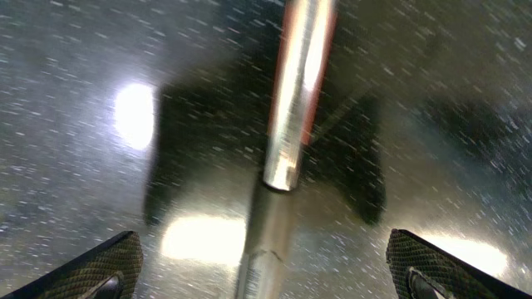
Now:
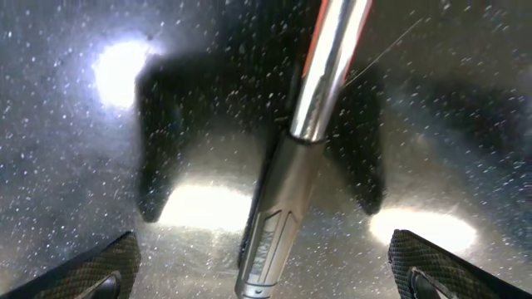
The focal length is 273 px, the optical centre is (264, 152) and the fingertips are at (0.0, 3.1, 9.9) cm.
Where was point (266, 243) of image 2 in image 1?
[255, 282]
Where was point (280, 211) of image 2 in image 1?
[264, 252]
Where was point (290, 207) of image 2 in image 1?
[273, 247]
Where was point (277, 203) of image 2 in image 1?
[261, 243]
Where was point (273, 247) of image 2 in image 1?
[263, 284]
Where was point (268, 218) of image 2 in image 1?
[254, 258]
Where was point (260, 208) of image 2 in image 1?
[247, 249]
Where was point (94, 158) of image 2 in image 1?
[100, 207]
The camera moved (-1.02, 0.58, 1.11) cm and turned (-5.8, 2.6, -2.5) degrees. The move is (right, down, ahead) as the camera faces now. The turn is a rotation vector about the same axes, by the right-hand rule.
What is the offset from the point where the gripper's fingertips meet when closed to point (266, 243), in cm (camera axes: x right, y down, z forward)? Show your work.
In image 1: (255, 282)
Lens distortion: small
With the camera's turn undone = (255, 282) rotated by (5.8, -2.6, 2.5) degrees = (238, 249)
Disparity in x = 238 − 266 = -28 px
Pixels from centre = 238 − 264 = -26 px
Depth = (focal length × move right − pixels from centre × move ahead) ÷ disparity = (273 × (-1.02) − (-26) × 1.11) ÷ (-28) = (-278.46 − (-28.86)) ÷ (-28) = -249.6 ÷ (-28) = 8.9 cm
Right of the camera = (x − centre x) × depth ÷ focal length = (266 − 264) × 8.9 ÷ 273 = 0.1 cm
Down from the camera = (y − centre y) × depth ÷ focal length = (243 − 152) × 8.9 ÷ 273 = 3.0 cm
Offset = (right, down, depth) − fingertips = (0.1, 3.0, 8.9) − (0.0, 3.1, 9.9) = (0.1, -0.1, -1.0) cm
Between the fingers? yes
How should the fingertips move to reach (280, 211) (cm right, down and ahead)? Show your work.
In image 1: (264, 252)
Lens distortion: small
With the camera's turn undone = (264, 252) rotated by (5.8, -2.6, 2.5) degrees = (248, 221)
Disparity in x = 248 − 280 = -32 px
Pixels from centre = 248 − 264 = -16 px
Depth = (focal length × move right − pixels from centre × move ahead) ÷ disparity = (273 × (-1.02) − (-16) × 1.11) ÷ (-32) = (-278.46 − (-17.76)) ÷ (-32) = -260.7 ÷ (-32) = 8.1 cm
Right of the camera = (x − centre x) × depth ÷ focal length = (280 − 264) × 8.1 ÷ 273 = 0.5 cm
Down from the camera = (y − centre y) × depth ÷ focal length = (211 − 152) × 8.1 ÷ 273 = 1.8 cm
Offset = (right, down, depth) − fingertips = (0.5, 1.8, 8.1) − (0.0, 3.1, 9.9) = (0.5, -1.3, -1.8) cm
Between the fingers? no
